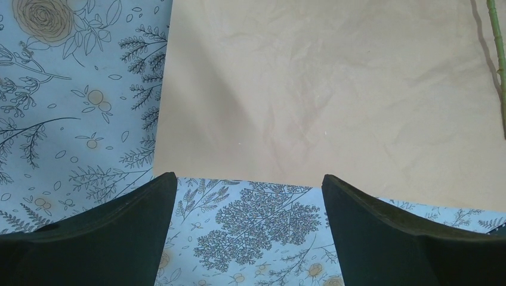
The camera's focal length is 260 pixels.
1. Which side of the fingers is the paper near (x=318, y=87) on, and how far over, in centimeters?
6.1 cm right.
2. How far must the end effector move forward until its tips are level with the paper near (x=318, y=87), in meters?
0.109 m.
